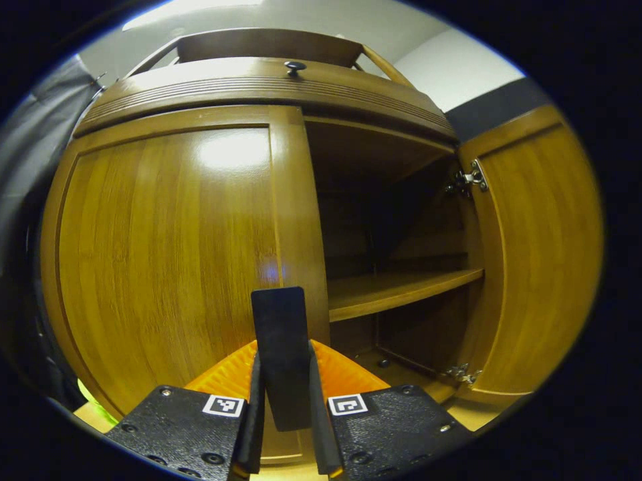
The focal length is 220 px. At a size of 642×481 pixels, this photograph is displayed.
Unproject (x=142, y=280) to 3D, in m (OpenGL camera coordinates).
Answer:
(-0.125, -0.033, -0.110)

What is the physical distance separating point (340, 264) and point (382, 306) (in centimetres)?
37.9

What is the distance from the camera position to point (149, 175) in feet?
0.397

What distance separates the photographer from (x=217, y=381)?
71mm

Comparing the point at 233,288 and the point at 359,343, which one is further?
the point at 359,343

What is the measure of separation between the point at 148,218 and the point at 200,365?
0.436ft

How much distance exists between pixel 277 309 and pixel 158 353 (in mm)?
110

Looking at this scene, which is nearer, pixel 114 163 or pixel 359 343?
pixel 114 163

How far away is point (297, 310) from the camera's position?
11.0 centimetres

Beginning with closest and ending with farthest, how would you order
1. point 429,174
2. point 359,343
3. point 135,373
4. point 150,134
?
point 135,373 < point 150,134 < point 429,174 < point 359,343

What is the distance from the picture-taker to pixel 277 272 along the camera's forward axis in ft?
0.482

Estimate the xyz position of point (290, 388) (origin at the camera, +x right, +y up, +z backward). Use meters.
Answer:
(-0.013, -0.099, -0.097)

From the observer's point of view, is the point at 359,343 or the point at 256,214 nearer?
the point at 256,214

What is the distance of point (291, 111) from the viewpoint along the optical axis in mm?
171

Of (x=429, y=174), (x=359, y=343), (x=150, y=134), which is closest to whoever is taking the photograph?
(x=150, y=134)

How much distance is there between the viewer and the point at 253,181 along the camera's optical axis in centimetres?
15.0

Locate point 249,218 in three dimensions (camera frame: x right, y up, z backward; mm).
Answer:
(-50, 18, -146)

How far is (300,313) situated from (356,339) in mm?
536

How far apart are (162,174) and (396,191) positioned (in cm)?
45.5

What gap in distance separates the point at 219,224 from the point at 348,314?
142mm

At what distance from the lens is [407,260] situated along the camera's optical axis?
1.482 ft

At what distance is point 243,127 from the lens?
0.153m

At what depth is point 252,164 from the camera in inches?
5.97
